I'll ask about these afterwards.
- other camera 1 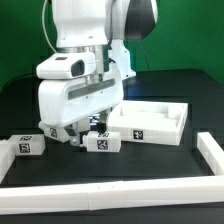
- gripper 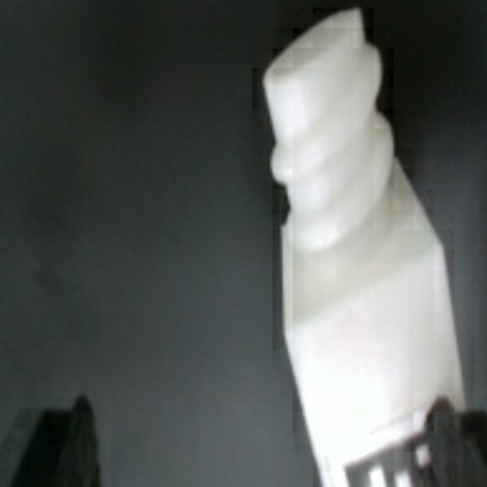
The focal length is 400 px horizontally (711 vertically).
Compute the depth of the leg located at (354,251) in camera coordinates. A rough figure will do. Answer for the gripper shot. 8 centimetres
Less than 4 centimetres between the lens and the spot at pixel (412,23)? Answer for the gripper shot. no
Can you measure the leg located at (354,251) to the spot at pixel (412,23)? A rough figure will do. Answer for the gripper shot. 4 centimetres
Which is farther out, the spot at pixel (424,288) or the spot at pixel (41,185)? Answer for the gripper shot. the spot at pixel (41,185)
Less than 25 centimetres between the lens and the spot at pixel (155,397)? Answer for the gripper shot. yes
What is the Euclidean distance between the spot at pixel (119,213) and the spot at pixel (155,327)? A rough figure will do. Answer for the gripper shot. 2 centimetres
